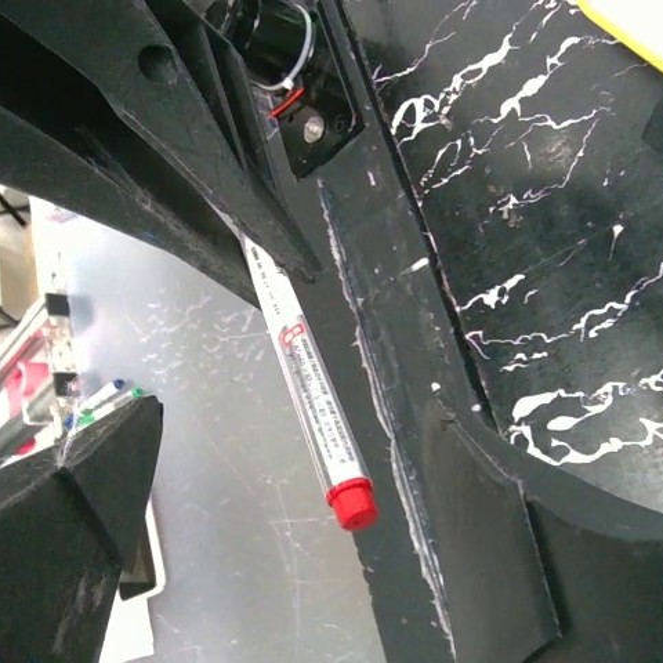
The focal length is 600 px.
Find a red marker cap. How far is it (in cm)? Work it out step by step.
Position in the image: (350, 497)
Edges: (346, 480), (358, 529)
Apparent size = sqrt((358 - 346)**2 + (529 - 480)**2) = 50 px
Real size ~ 1.1 cm
Distance from the camera = focal length * real size / apparent size = 600 * 1.1 / 50 = 13.2 cm
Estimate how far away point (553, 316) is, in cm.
31.1
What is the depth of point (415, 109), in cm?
38.5
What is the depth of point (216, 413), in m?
0.519
